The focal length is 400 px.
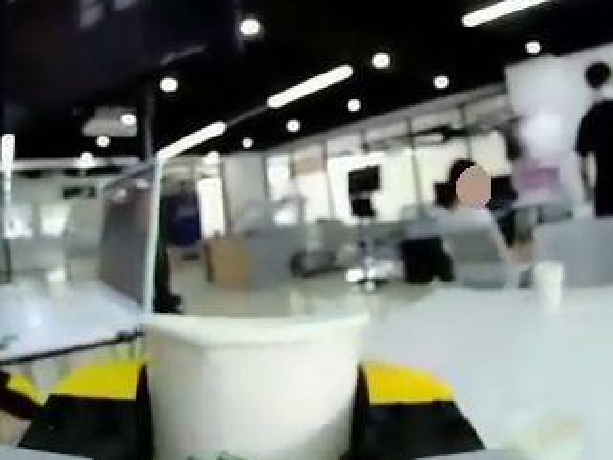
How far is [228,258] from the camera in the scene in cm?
616.8

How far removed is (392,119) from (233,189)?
9.774 ft

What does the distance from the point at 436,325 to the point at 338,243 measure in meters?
5.97

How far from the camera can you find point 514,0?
10.095 feet

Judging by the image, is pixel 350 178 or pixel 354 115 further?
pixel 354 115

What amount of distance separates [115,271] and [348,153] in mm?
6344

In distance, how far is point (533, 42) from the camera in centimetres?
439.0

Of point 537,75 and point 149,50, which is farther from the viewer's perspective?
point 537,75

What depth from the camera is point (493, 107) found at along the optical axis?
232.32 inches

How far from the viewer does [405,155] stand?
6.75m

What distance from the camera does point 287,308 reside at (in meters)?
4.94

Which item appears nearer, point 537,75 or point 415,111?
point 537,75

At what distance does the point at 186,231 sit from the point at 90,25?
21.892 ft

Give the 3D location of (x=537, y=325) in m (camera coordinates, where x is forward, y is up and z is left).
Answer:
(0.781, -0.220, -0.515)

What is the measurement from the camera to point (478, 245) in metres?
2.42

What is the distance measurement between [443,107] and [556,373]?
21.411 feet

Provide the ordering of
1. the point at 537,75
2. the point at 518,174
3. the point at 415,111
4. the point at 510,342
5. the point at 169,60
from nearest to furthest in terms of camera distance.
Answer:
the point at 169,60, the point at 510,342, the point at 518,174, the point at 537,75, the point at 415,111

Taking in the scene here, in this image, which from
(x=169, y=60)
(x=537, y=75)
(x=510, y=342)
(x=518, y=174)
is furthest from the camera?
(x=537, y=75)

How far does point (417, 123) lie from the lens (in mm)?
6579

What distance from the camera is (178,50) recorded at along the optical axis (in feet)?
1.83

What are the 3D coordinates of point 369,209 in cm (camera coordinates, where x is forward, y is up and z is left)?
(547.8, 27.4, -85.7)

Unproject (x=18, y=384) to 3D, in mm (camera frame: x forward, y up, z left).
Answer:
(241, -129, 215)

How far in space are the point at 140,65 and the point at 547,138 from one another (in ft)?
11.12
